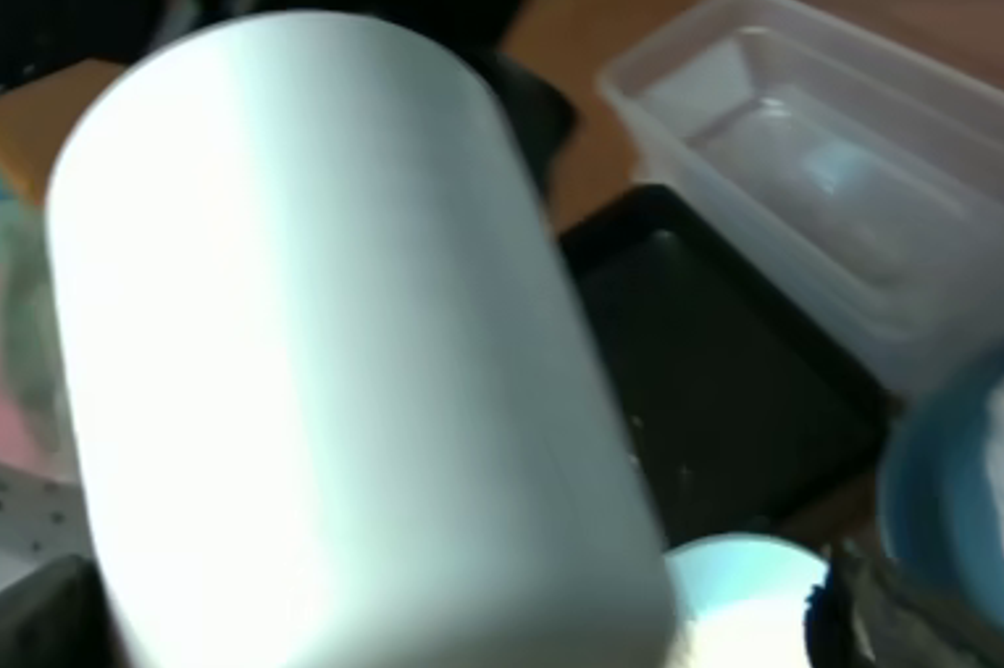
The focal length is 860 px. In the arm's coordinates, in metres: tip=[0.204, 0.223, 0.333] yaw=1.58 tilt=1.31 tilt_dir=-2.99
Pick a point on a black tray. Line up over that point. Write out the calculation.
Black tray: at (755, 408)
Where the gripper would land: (445, 624)
Error right in the picture: about 0.023 m
Error up in the picture: about 0.282 m
Picture right, in the arm's axes = (cos(yaw), sin(yaw)) = (cos(1.58), sin(1.58)) = (-0.009, 1.000)
Picture up, in the arm's axes = (-sin(yaw), cos(yaw)) = (-1.000, -0.009)
Move = error right * picture right + error up * picture up = 0.023 * (-0.009, 1.000) + 0.282 * (-1.000, -0.009) = (-0.282, 0.020) m
Goal = tip + move = (0.204, 0.223) + (-0.282, 0.020) = (-0.078, 0.243) m
Distance to move = sqrt((-0.282)^2 + 0.020^2) = 0.283 m
Lined up before the move (within 0.02 m)? 0.283 >= 0.02, so no
